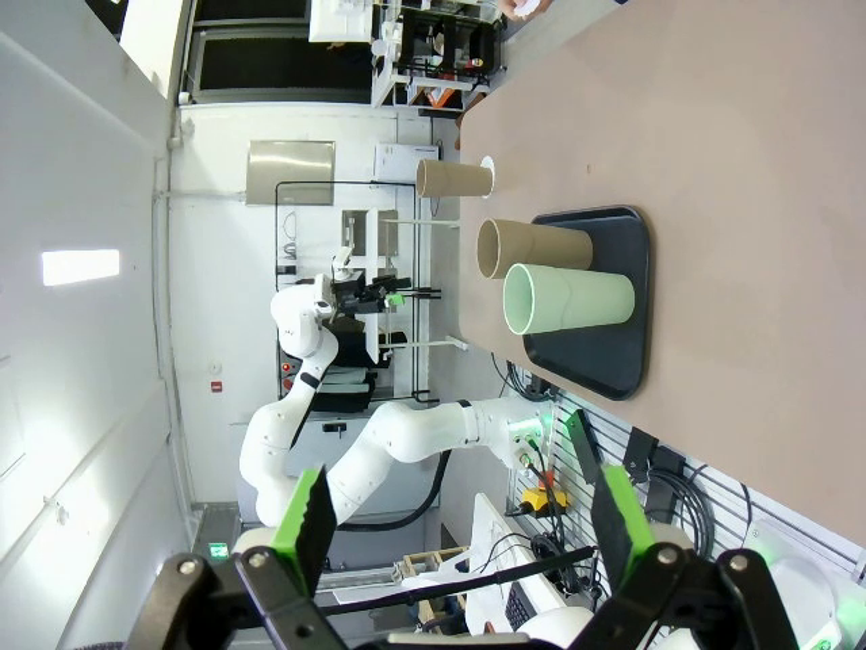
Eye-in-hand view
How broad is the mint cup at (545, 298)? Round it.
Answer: Approximately 7 cm
